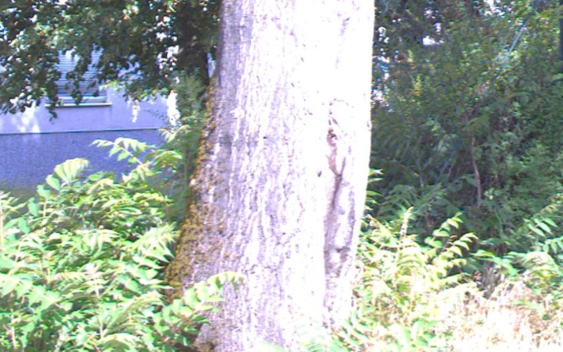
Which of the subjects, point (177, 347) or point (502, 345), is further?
point (502, 345)

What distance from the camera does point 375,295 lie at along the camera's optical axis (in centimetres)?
880

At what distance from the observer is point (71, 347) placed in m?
8.22

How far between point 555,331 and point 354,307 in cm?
107

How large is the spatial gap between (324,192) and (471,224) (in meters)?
2.34

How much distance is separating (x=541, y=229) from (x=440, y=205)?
996 millimetres

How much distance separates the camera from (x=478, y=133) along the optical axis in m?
10.5

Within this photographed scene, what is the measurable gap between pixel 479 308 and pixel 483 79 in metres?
2.18

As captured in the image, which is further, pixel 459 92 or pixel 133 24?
pixel 133 24

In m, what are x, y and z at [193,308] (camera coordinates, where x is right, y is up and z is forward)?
(-0.30, -0.45, 8.17)

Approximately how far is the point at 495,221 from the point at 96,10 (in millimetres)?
16150

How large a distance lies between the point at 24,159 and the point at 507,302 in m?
32.5

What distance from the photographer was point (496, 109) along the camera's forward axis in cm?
1057

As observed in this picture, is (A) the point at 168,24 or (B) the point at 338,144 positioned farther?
(A) the point at 168,24

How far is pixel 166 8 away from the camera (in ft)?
78.5

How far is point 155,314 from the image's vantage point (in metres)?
7.66

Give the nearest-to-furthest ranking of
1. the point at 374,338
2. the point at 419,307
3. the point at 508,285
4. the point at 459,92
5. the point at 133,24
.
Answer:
the point at 374,338 < the point at 419,307 < the point at 508,285 < the point at 459,92 < the point at 133,24

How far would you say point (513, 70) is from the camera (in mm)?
10785

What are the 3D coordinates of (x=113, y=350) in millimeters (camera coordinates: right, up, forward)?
(-542, -557, 7772)

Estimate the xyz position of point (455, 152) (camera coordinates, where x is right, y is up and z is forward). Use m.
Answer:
(0.74, 0.10, 10.18)

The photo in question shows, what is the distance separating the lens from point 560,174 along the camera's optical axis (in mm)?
10731

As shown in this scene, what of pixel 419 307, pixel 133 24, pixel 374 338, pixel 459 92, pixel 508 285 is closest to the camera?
pixel 374 338

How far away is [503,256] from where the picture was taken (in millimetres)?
10351
